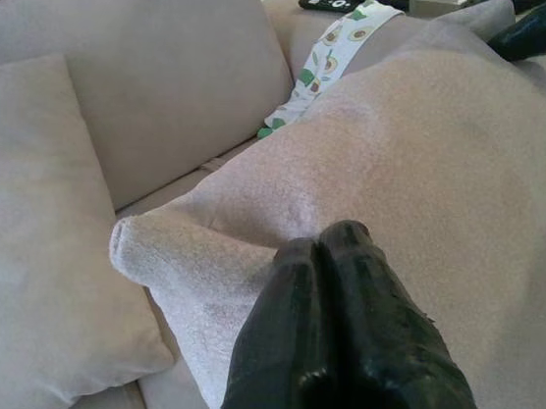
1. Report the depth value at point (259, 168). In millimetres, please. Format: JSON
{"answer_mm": 120}
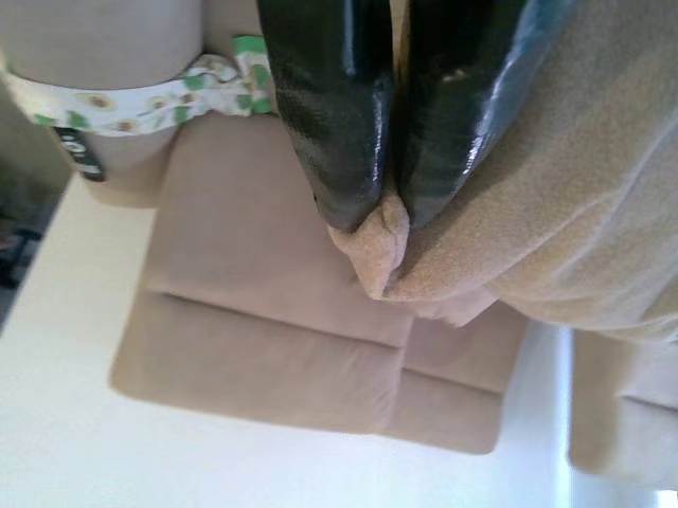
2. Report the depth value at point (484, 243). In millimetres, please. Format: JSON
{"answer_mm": 101}
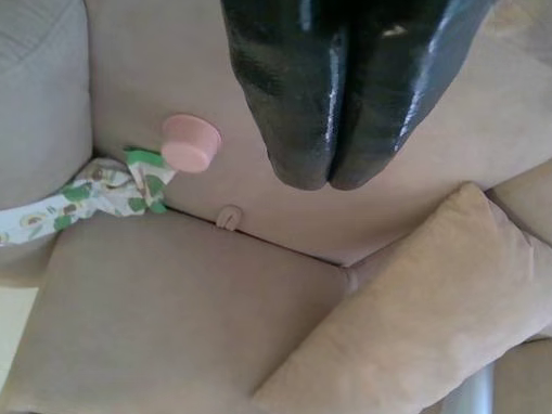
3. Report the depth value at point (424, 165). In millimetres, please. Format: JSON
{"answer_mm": 564}
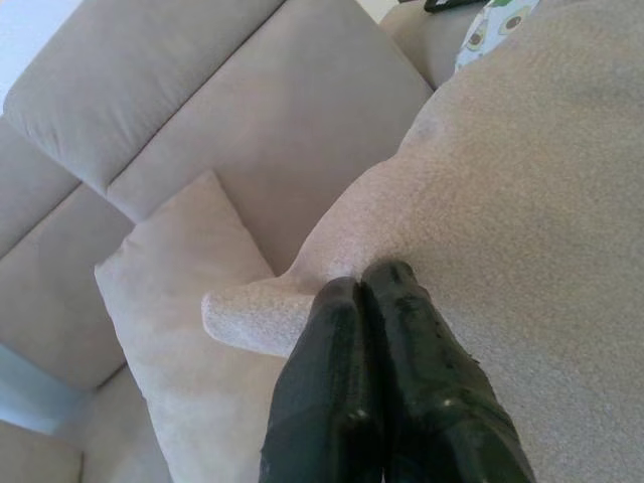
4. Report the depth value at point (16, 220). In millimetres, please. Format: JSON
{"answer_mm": 986}
